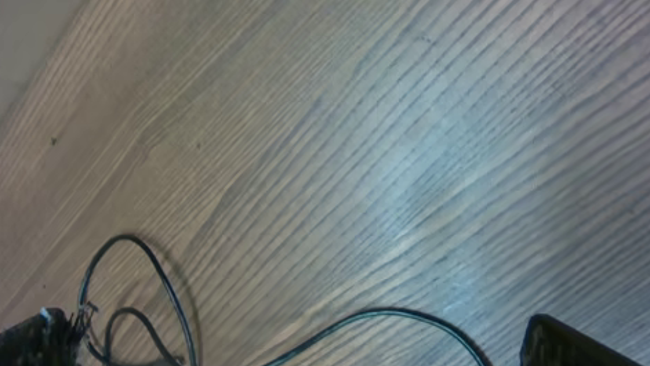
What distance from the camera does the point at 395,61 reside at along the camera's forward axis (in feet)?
1.071

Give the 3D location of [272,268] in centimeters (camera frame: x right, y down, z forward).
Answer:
(-4.3, 6.9, 36.5)

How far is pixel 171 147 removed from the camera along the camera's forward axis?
1.310 feet

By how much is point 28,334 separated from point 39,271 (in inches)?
18.45

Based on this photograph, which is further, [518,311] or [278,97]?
[278,97]

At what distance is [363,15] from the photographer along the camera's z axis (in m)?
0.334

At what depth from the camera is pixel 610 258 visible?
0.282 m

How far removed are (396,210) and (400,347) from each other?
0.099m

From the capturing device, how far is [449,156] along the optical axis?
0.314 m

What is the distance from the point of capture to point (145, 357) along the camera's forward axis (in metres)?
0.414

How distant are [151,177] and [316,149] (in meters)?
0.167

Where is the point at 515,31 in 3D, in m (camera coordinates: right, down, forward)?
(0.126, -0.101, 0.298)

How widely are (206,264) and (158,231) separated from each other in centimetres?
5.9

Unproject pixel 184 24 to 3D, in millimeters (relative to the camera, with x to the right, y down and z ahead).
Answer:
(-126, -142, 392)

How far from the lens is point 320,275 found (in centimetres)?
35.0

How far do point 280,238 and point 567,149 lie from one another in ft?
0.700

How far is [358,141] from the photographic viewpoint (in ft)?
1.107

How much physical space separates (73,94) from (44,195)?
0.368 feet

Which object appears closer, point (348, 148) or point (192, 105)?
point (348, 148)

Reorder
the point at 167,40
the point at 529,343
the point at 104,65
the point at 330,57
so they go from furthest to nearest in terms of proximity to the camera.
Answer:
the point at 104,65 → the point at 167,40 → the point at 330,57 → the point at 529,343

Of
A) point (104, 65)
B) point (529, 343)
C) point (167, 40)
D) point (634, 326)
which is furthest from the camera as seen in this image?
point (104, 65)

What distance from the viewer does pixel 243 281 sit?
37.5 cm

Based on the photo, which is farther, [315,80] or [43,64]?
[43,64]
